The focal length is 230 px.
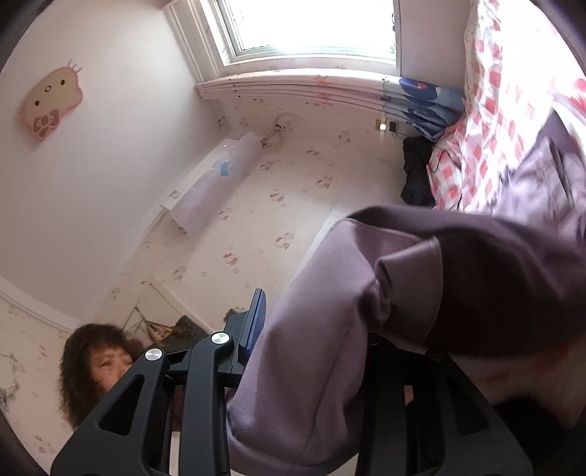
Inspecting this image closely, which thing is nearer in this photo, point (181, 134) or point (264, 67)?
point (264, 67)

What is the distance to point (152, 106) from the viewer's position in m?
1.310

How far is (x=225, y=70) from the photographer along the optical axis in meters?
1.453

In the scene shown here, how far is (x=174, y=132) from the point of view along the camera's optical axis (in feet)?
5.289

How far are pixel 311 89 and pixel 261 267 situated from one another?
1155mm

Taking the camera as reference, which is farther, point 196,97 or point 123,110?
point 196,97

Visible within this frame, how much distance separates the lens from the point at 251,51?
1.307m

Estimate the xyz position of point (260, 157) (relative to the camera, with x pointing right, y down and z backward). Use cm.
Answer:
(-26.1, -70.0, -184.3)

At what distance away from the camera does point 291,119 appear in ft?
5.358

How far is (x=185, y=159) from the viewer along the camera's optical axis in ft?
5.994

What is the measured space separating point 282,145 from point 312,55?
863 mm

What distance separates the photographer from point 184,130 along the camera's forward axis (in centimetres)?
168.3

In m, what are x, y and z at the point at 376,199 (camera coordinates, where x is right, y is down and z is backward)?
(0.543, -0.252, -1.338)

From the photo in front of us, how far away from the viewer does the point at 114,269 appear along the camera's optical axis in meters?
1.510

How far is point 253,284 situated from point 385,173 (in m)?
1.140

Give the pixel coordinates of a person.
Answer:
[99, 365]

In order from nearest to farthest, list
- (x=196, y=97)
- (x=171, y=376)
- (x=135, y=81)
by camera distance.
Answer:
1. (x=171, y=376)
2. (x=135, y=81)
3. (x=196, y=97)

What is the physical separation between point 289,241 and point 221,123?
153.0 centimetres
